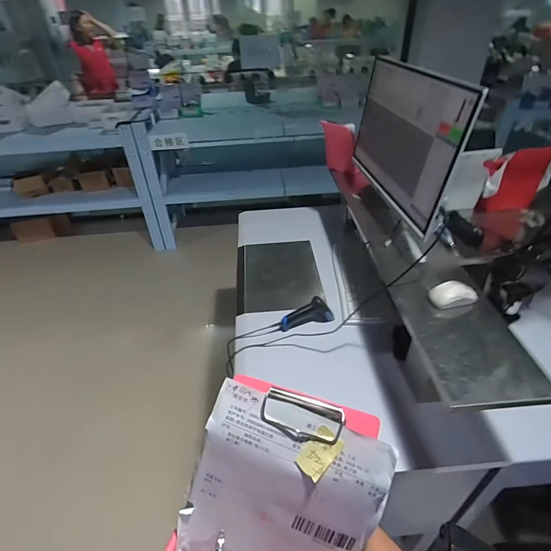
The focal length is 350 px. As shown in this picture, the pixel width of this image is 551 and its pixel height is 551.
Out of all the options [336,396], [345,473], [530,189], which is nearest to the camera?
[345,473]

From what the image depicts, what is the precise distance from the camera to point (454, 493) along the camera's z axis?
43.42 inches

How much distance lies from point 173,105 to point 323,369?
2.413 meters

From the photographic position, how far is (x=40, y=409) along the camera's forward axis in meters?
1.478

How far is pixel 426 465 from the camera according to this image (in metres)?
0.741

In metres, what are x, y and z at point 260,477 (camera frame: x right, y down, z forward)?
(-0.012, 0.160, 0.278)

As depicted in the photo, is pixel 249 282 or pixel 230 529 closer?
pixel 230 529

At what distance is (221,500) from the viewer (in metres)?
0.290

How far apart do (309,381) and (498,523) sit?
0.979 meters

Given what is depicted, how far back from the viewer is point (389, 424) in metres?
0.786

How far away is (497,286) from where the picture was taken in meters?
0.941

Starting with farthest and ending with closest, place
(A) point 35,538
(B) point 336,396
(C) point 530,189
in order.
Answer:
(A) point 35,538, (C) point 530,189, (B) point 336,396

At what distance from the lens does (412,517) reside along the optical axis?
118.5 centimetres

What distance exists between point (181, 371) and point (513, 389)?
141.5 centimetres

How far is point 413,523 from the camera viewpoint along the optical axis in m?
1.184

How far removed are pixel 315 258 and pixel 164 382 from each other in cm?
95.0

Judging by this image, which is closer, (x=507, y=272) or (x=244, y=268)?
(x=507, y=272)

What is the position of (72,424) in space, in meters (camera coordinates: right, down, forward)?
(-0.857, 0.629, 1.480)

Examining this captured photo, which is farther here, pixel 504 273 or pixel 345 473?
pixel 504 273

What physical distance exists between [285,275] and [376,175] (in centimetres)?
44.4

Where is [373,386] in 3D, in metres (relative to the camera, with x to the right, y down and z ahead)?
(0.239, 0.270, 0.854)

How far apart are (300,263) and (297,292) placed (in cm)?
15.2

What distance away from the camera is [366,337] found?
95.3 cm
